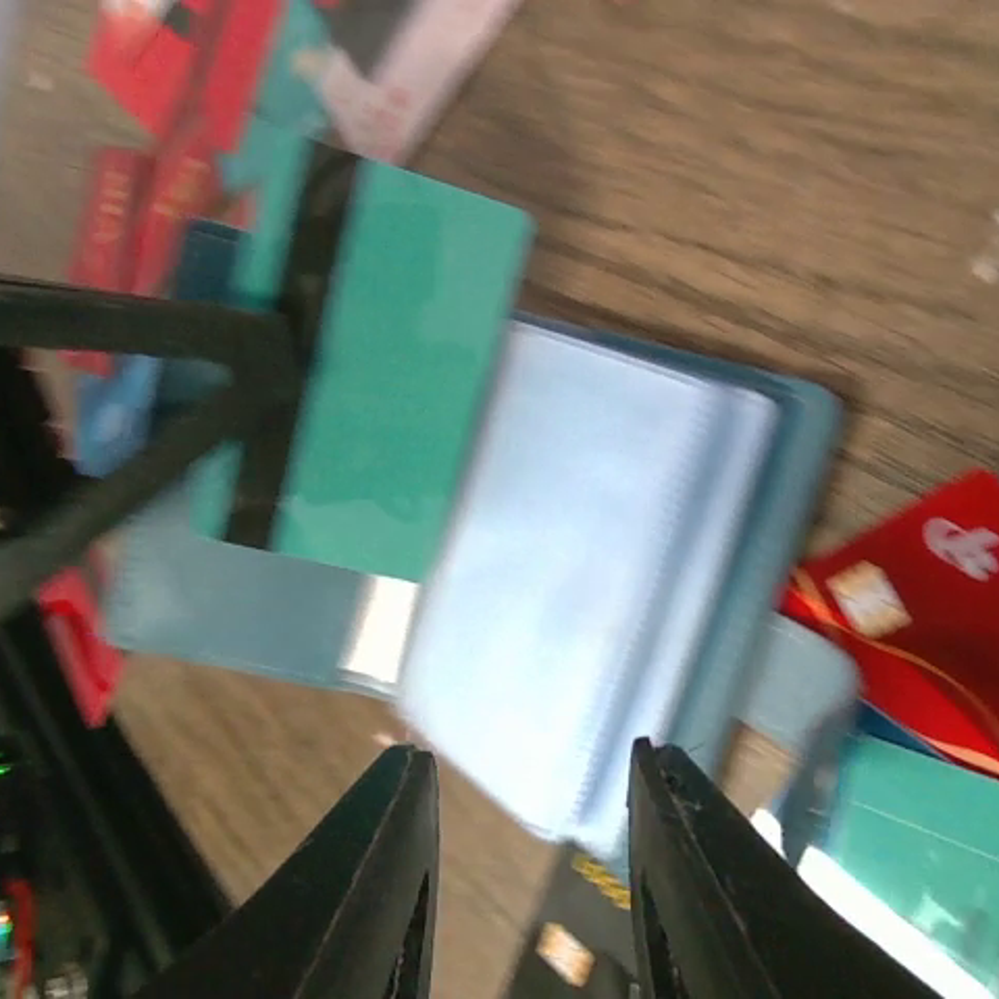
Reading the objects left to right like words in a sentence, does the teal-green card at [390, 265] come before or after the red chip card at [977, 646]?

before

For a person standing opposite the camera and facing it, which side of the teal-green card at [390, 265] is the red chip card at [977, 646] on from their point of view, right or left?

left

